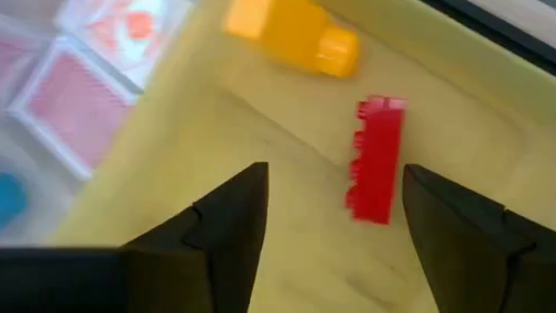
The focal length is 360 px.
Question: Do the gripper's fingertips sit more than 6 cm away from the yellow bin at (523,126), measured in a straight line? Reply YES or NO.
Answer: YES.

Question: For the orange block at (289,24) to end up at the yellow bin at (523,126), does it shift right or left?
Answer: Right.

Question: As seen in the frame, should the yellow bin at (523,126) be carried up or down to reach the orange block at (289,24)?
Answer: Up.

